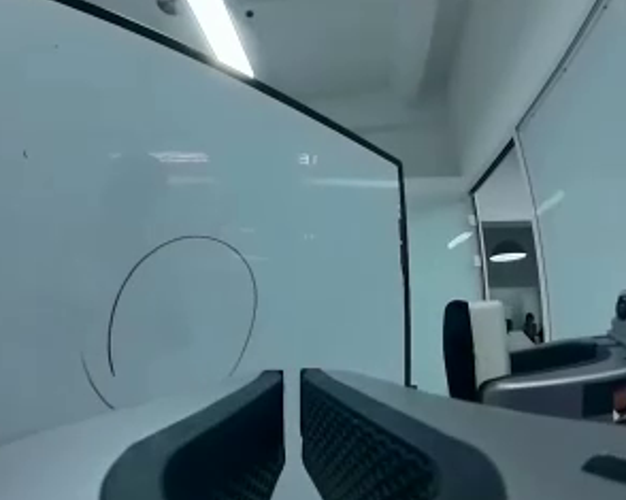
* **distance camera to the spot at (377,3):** 1.98 m.
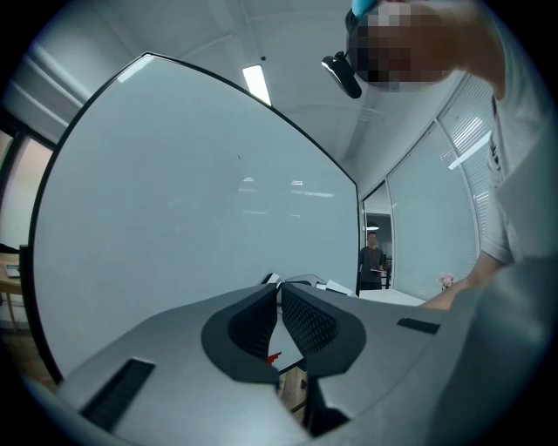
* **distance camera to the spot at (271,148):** 0.36 m.
